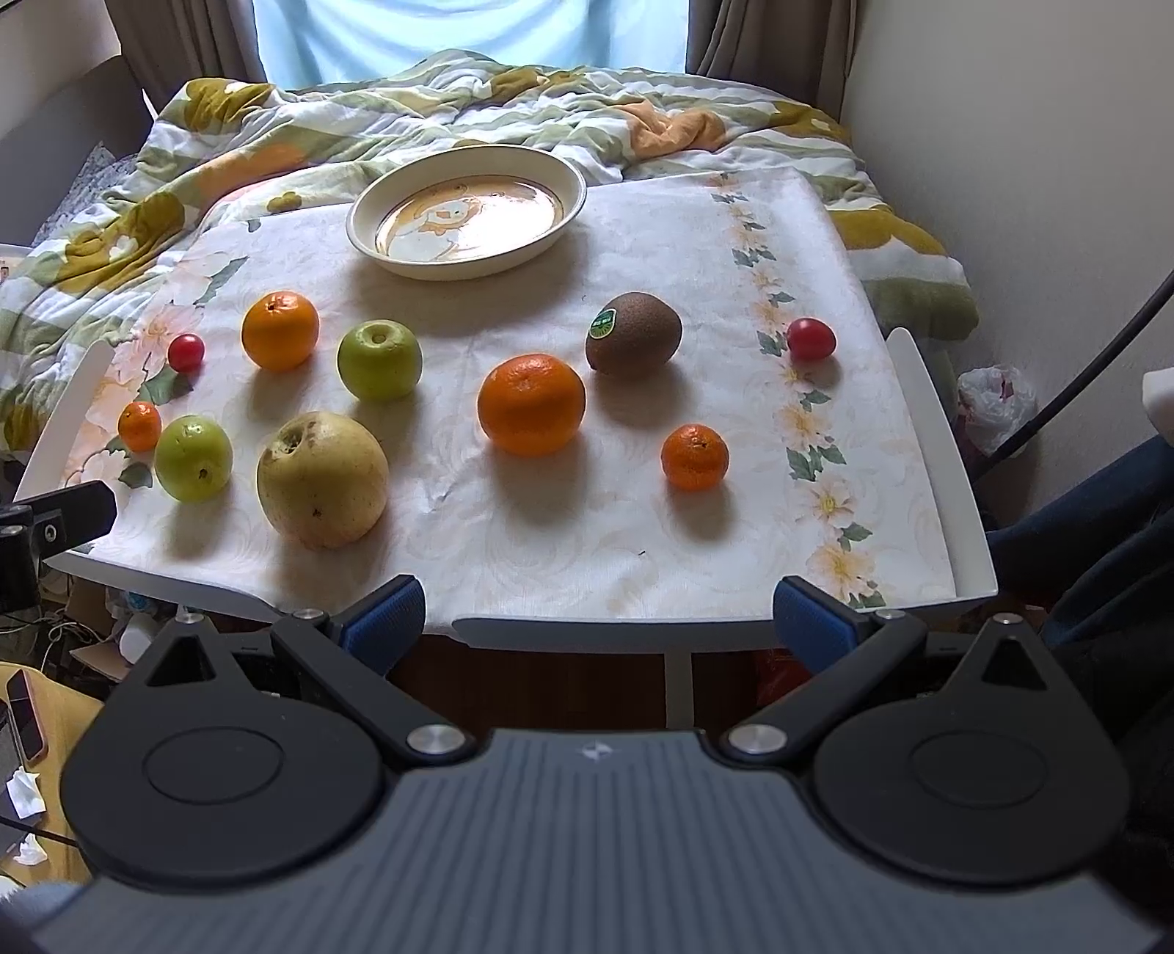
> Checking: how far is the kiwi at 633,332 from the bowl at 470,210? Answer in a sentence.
That's roughly 22.0 centimeters.
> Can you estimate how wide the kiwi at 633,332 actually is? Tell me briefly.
4.7 centimeters, roughly.
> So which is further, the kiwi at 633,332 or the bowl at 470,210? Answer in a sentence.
The bowl is the farther one.
